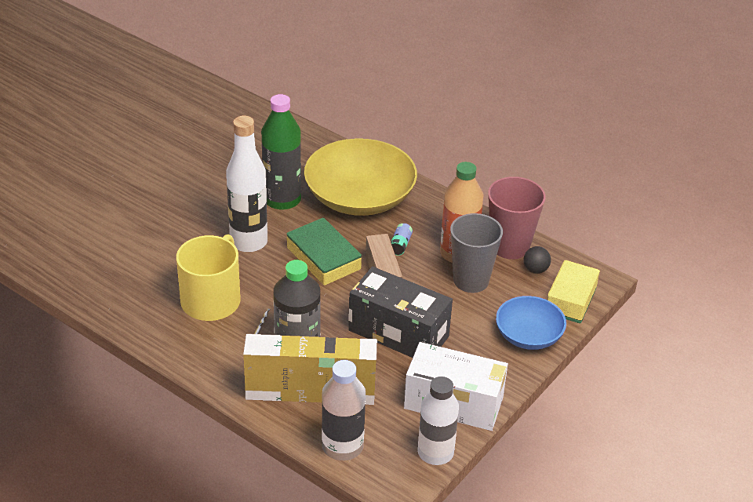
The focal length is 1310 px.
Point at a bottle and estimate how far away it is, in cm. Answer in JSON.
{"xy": [281, 155], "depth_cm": 208.5}
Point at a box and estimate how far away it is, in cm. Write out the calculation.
Position in the image: (398, 312)
Edge pixels: (349, 294), (449, 334)
Span in the image = sqrt((449 - 349)^2 + (334 - 294)^2) = 108 px
True span ≈ 15.9 cm
Distance from the camera = focal length * true span / span in the image = 1310 * 15.9 / 108 = 192.9 cm
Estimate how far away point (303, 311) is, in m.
1.847
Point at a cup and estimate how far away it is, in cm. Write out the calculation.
Position in the image: (474, 250)
Edge pixels: (476, 213), (476, 292)
Span in the image = 292 - 213 = 79 px
True span ≈ 12.0 cm
Distance from the camera = focal length * true span / span in the image = 1310 * 12.0 / 79 = 199.0 cm
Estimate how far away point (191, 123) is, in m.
2.330
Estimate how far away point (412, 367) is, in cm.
180.2
